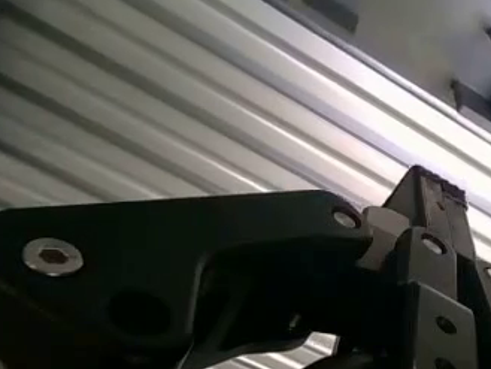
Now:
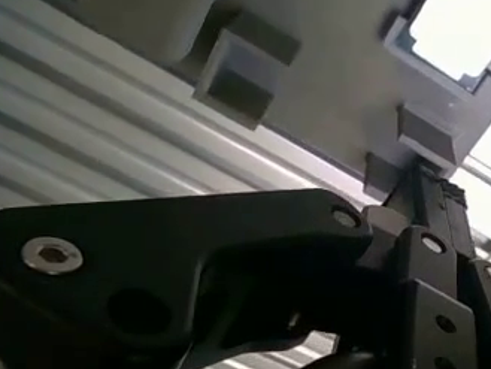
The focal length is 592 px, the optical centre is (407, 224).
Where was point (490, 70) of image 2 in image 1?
out of view
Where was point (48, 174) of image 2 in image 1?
[115, 106]
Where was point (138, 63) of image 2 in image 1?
out of view
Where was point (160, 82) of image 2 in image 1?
[240, 3]
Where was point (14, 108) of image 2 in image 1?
[84, 32]
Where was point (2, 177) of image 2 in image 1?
[67, 109]
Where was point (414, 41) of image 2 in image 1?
out of view
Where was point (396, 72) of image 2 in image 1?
out of view
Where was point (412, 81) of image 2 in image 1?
out of view
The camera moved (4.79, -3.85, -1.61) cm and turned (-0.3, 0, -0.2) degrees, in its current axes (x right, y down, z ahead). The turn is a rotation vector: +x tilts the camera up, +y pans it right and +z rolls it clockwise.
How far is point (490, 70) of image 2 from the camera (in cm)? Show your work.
In image 1: out of view, so can't triangulate
Depth by eye ≈ 30.2 cm
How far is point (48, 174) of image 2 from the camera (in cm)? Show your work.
In image 1: (115, 106)
Lens distortion: small
Without the rotation = (115, 106) rotated by (0.3, 0, 0.2) degrees = (115, 102)
Parallax in y = 102 - 174 = -72 px
Pixels from centre = 102 - 224 = -122 px
Depth = (focal length * move down - pixels from centre * move ahead) / parallax = (592 * (-3.85) - (-122) * (-1.61)) / (-72) = (-2279.2 - 196.42) / (-72) = -2475.62 / (-72) = 34.4 cm
